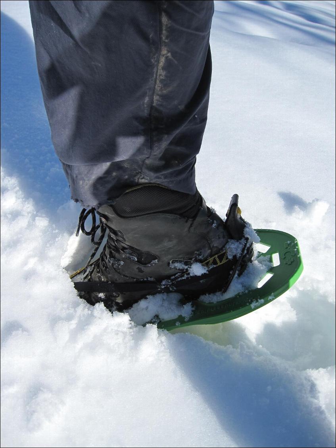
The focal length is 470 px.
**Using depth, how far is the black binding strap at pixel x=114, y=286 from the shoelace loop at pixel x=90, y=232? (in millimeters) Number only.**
81

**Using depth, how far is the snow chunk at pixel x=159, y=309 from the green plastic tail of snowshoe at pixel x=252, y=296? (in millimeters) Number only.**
127

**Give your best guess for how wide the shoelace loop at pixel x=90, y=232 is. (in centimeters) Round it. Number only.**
4

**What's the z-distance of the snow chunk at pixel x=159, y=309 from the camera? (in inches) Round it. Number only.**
25

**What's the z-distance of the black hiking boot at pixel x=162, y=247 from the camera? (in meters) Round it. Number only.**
0.61

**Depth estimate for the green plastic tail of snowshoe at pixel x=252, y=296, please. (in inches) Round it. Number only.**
25

